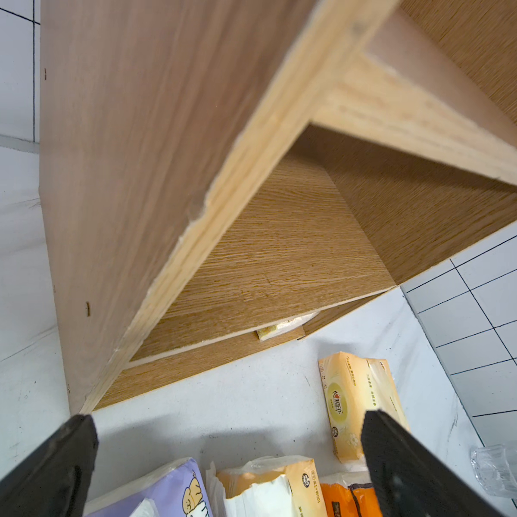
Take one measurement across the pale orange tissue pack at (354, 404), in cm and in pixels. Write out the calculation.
Actual size ≈ 10.3 cm
Edge pixels: (327, 410), (398, 397)
Size in the image = √((398 − 327)² + (410 − 397)²) = 72 px
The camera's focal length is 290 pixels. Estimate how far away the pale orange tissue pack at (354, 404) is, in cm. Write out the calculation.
Distance from the camera = focal length × actual size ÷ size in the image = 290 × 10.3 ÷ 72 = 41.5 cm
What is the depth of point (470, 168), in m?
0.10
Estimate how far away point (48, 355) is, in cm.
27.9
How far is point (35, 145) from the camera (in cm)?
39.9
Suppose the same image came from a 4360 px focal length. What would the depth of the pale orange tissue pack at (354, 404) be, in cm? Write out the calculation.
Distance from the camera = focal length × actual size ÷ size in the image = 4360 × 10.3 ÷ 72 = 623.7 cm
